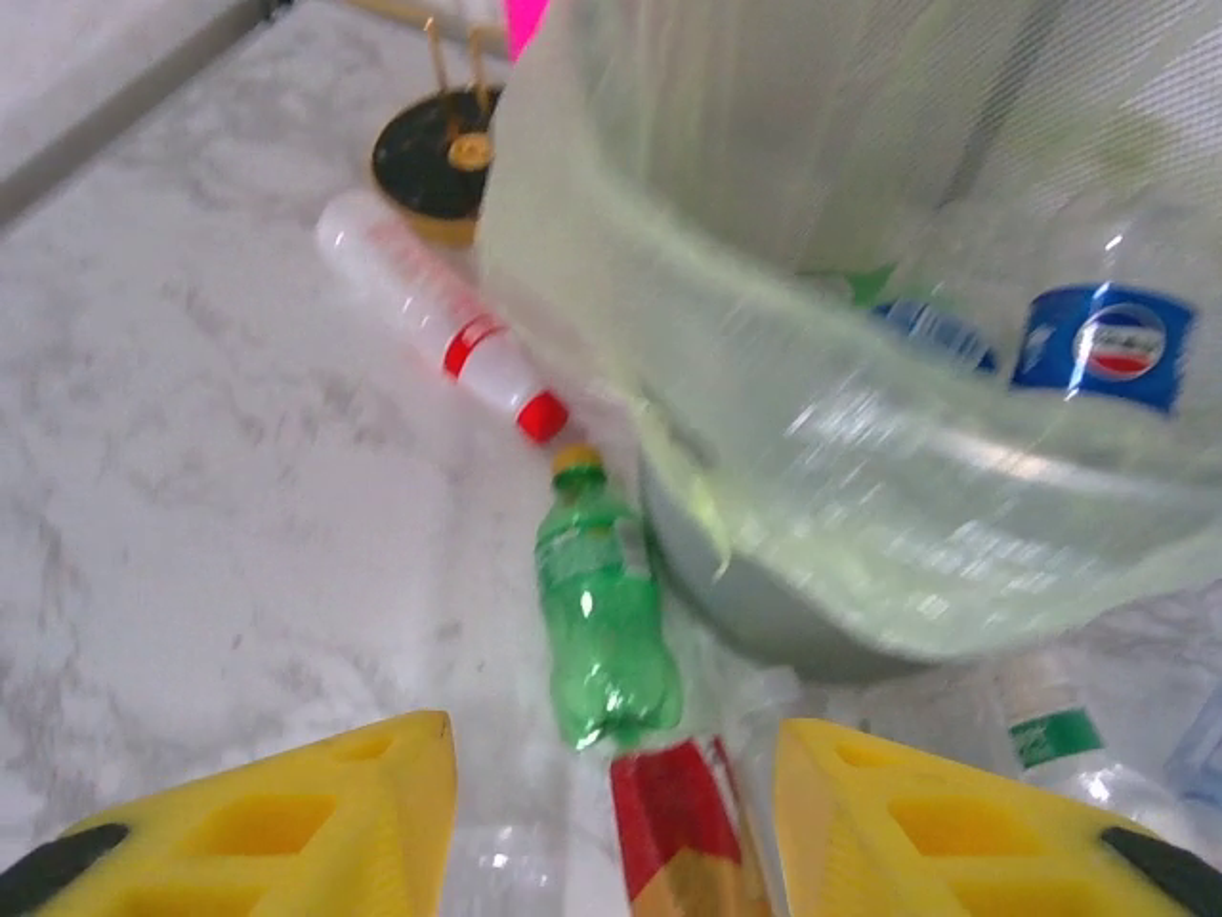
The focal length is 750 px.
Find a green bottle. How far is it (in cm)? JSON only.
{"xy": [608, 619], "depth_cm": 35.4}
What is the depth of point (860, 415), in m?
0.146
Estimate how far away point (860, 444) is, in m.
0.147
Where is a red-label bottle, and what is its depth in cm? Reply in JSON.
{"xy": [417, 297], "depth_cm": 45.2}
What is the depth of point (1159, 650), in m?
0.396
